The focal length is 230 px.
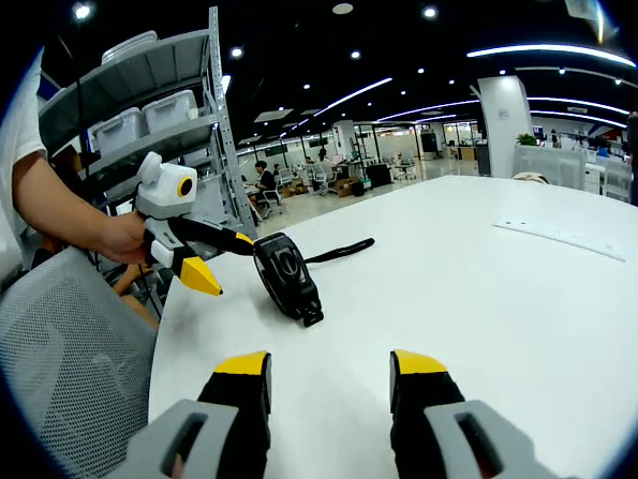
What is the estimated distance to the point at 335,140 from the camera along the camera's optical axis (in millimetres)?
5412

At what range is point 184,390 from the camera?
157 millimetres

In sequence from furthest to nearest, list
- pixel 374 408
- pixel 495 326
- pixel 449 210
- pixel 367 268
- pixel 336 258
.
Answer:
pixel 449 210
pixel 336 258
pixel 367 268
pixel 495 326
pixel 374 408

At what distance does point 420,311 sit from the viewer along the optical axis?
0.667 ft

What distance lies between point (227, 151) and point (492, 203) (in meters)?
0.995

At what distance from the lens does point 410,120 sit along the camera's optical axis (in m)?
5.121

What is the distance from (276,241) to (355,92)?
217.35 inches

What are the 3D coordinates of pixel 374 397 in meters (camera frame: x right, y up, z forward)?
(0.039, -0.113, 0.131)

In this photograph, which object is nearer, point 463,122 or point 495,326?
point 495,326

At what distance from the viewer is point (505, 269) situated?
213mm

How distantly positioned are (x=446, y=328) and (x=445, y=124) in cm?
668.1

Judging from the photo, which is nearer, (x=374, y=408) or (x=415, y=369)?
(x=415, y=369)

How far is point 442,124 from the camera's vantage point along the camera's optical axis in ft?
16.376

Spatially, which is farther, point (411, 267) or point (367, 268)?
point (367, 268)

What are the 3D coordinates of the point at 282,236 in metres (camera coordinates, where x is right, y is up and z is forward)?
(-0.042, 0.004, 0.260)

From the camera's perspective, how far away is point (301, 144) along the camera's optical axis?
551.0cm

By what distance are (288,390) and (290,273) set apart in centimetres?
11.7

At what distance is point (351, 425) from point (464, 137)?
675.4 cm

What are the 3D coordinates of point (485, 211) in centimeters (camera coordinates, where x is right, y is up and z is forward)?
(37.2, 6.7, 40.9)

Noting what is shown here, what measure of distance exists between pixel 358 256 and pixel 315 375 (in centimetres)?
22.2

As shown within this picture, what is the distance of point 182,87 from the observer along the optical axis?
112.5 cm

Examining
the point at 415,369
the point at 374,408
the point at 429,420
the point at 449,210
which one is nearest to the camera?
the point at 429,420

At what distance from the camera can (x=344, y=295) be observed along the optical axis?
0.872 feet
